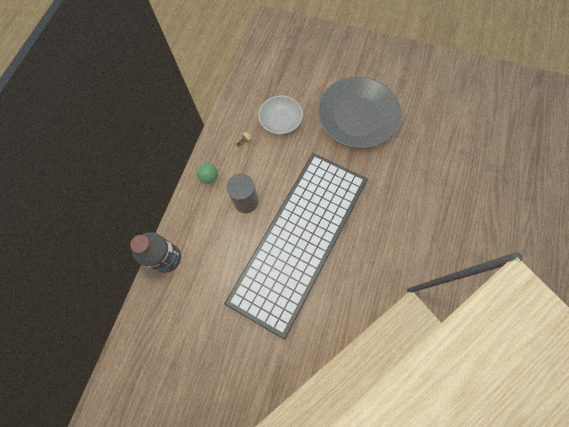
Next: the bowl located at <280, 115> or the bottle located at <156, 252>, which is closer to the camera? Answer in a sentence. That's the bottle.
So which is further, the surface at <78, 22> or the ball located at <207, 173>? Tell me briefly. Looks like the surface at <78, 22>.
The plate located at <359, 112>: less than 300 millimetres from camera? No.
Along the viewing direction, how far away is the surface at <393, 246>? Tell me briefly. Approximately 678 millimetres.
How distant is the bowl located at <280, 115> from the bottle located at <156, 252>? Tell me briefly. Straight line: 403 millimetres.
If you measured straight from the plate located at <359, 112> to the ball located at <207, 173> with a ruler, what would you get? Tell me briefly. Estimated: 363 millimetres.
